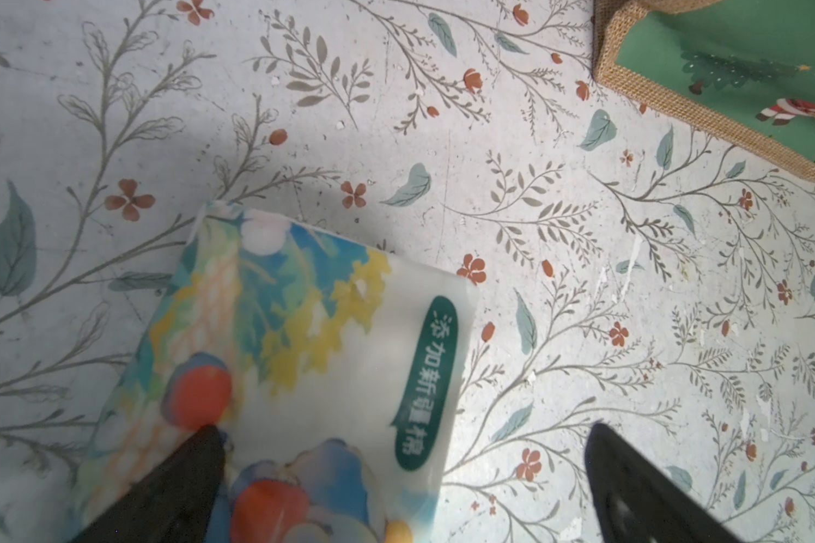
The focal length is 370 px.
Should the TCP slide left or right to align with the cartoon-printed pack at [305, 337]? Left
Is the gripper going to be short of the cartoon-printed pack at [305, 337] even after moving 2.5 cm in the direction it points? No
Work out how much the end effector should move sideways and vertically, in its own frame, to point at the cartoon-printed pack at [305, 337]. Left by 2.5 cm, up by 2.3 cm
